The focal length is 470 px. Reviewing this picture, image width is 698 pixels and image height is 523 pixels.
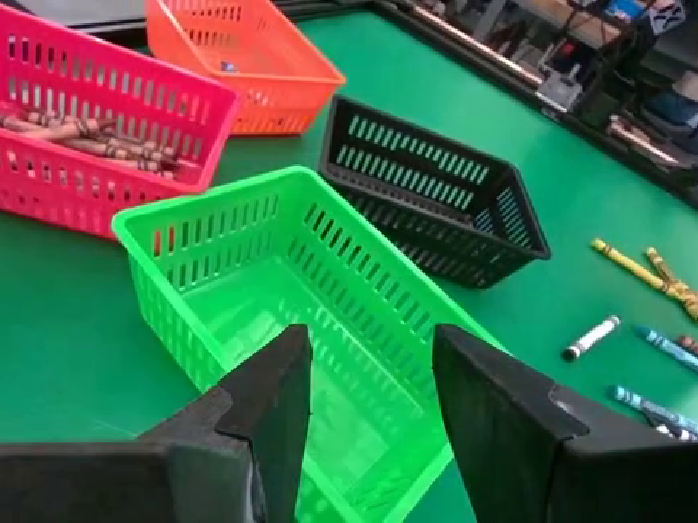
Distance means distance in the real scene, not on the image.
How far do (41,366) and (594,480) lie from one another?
211 mm

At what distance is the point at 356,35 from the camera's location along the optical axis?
2.127 ft

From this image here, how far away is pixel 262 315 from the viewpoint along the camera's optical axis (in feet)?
0.84

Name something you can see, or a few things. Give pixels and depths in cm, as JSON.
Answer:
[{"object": "green tray", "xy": [325, 304], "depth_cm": 28.0}, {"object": "red tray", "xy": [48, 124], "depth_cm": 27.0}]

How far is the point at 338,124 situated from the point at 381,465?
0.24 m

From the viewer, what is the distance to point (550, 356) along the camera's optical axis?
0.33m

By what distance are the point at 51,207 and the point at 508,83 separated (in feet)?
2.26

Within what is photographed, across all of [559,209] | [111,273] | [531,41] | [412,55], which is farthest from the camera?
[531,41]

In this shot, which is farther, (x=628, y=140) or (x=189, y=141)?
(x=628, y=140)

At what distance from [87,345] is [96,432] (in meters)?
0.04

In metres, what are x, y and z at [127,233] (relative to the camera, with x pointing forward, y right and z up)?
(0.184, -0.089, 0.011)

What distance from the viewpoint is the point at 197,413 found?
0.214 feet

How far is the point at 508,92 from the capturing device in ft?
2.44

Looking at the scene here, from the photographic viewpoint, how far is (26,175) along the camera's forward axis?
21.1 centimetres

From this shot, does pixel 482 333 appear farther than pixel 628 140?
No

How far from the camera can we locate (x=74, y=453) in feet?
0.11

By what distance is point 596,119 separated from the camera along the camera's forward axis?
700 millimetres

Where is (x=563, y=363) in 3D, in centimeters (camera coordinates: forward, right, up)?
(33.3, 14.9, -7.1)
